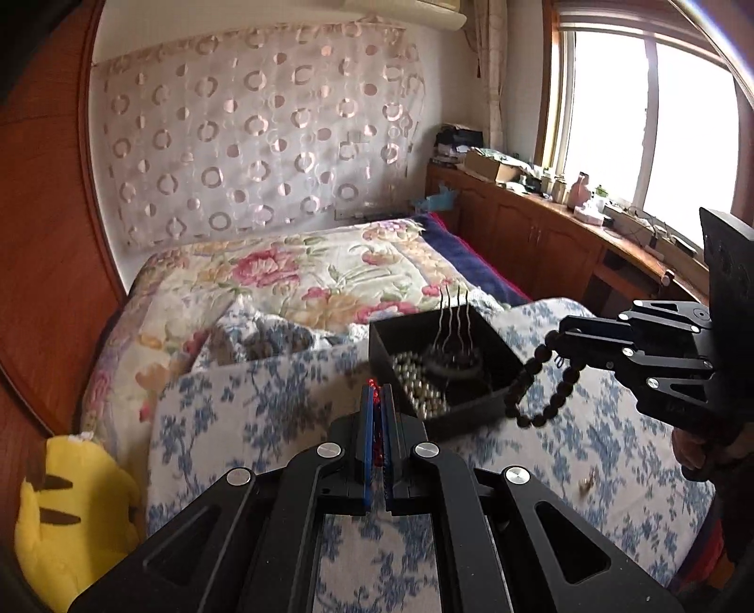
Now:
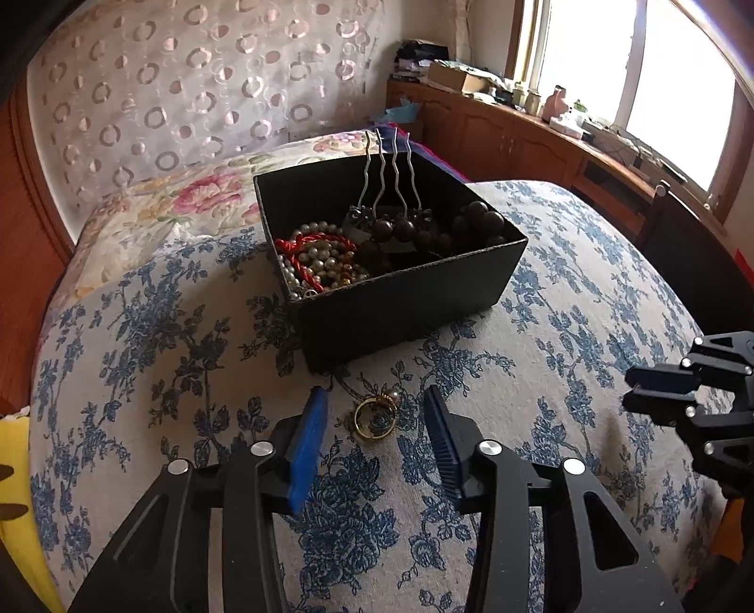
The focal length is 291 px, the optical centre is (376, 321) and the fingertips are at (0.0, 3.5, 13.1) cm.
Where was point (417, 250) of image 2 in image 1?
[470, 378]
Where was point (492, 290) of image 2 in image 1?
[512, 405]
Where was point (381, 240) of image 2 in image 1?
[448, 370]
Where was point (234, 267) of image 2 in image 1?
[349, 377]
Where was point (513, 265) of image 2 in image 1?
[529, 384]
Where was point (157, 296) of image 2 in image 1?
[288, 389]
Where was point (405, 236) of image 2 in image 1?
[464, 371]
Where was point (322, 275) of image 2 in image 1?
[413, 392]
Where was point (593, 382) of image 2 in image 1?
[572, 457]
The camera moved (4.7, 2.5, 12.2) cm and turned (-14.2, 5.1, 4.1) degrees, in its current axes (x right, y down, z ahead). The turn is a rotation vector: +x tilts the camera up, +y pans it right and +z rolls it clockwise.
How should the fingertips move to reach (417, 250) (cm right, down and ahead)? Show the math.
In image 1: (470, 378)
Lens distortion: too large to triangulate
Depth ≈ 17.8 cm
Right of the camera ≈ 2.6 cm
Down from the camera ≈ -4.5 cm
Offset = (right, down, depth) - fingertips = (2.6, -4.5, 17.8) - (0.0, 3.5, 13.1) = (2.6, -8.0, 4.7) cm
Would the fingertips close on that exact spot? no
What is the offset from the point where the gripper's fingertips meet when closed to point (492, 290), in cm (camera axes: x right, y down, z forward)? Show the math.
In image 1: (512, 405)
Lens distortion: too large to triangulate
Depth ≈ 16.0 cm
Right of the camera ≈ 6.8 cm
Down from the camera ≈ -1.8 cm
Offset = (right, down, depth) - fingertips = (6.8, -1.8, 16.0) - (0.0, 3.5, 13.1) = (6.8, -5.3, 2.9) cm
Would the fingertips close on that exact spot? no
